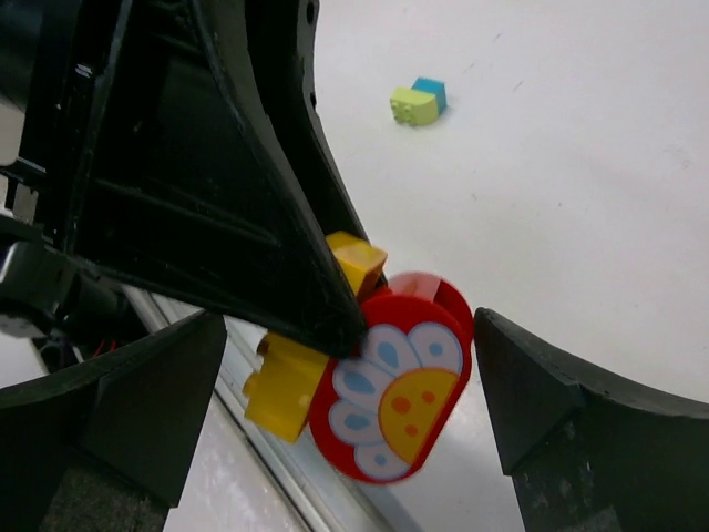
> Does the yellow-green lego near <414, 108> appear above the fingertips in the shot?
yes
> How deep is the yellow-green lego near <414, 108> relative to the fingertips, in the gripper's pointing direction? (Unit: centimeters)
34.4
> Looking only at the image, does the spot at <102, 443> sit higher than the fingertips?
no
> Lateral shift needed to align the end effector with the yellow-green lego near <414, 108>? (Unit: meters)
right 0.057
